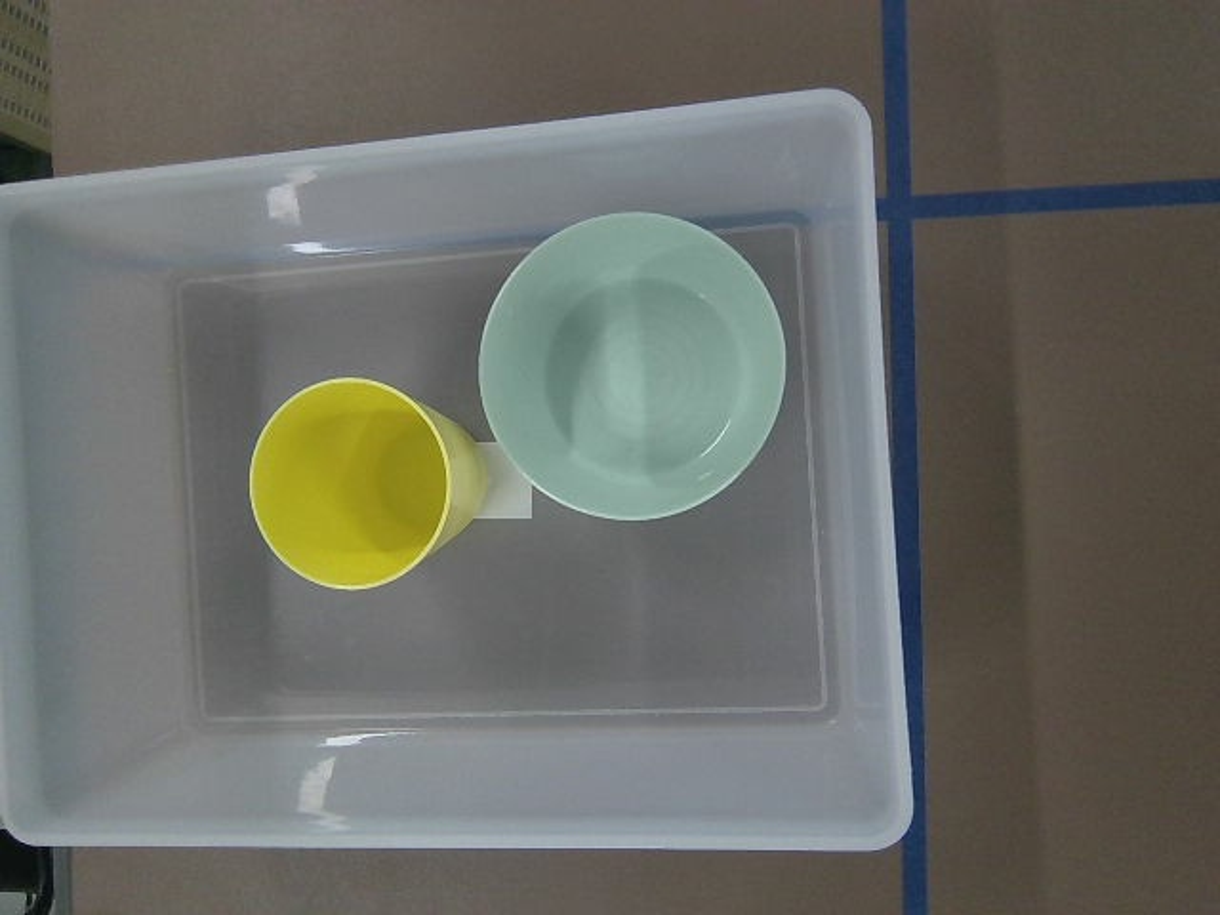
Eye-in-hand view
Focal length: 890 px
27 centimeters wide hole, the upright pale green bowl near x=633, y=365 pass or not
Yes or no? yes
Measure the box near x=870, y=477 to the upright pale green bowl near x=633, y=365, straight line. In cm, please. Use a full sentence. The distance of the box near x=870, y=477 from the upright pale green bowl near x=633, y=365 is about 12.7 centimeters.
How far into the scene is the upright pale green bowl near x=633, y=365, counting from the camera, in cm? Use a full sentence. Measured from the camera, the upright pale green bowl near x=633, y=365 is 38.5 centimeters away.
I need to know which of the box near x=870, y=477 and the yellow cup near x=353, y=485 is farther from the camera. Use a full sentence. Comparing the yellow cup near x=353, y=485 and the box near x=870, y=477, the more distant object is the yellow cup.
